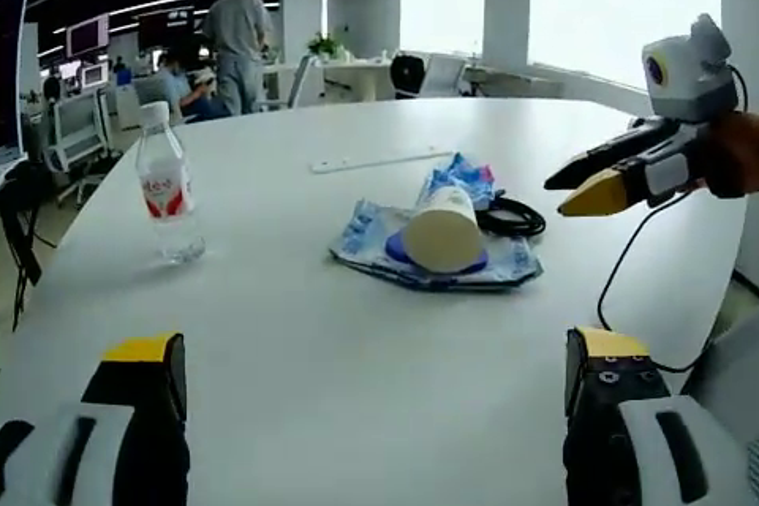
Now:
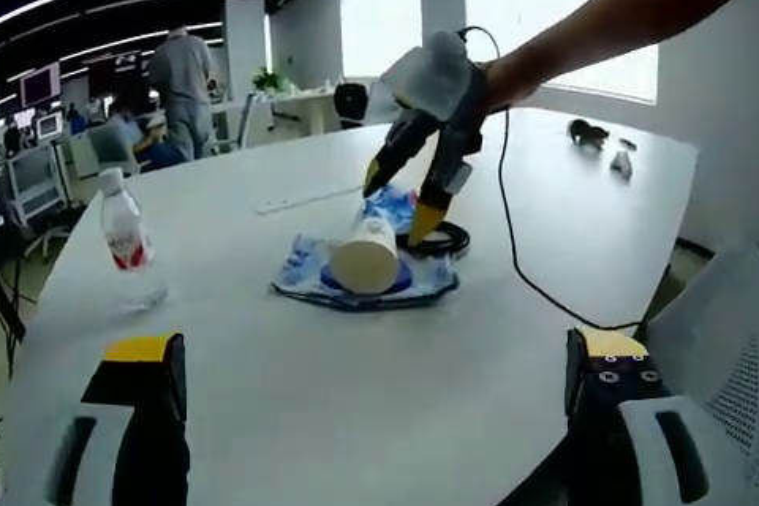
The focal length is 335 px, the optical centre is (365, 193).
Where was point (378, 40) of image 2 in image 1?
[438, 16]
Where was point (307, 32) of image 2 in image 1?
[365, 2]
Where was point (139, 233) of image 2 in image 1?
[180, 177]
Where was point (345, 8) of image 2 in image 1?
out of view
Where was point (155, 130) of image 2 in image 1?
[204, 86]
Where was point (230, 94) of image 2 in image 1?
[282, 56]
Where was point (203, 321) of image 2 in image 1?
[243, 282]
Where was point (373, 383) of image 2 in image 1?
[444, 378]
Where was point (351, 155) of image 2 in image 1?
[417, 122]
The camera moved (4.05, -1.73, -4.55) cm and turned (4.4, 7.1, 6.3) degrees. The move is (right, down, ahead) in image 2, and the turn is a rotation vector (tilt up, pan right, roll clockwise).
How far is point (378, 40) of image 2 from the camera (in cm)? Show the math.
Match in image 1: (438, 16)
Lens distortion: too large to triangulate
Depth: about 396.6 cm
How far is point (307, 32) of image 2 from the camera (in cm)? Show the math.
Match in image 1: (365, 2)
Lens distortion: too large to triangulate
Depth: about 536.0 cm
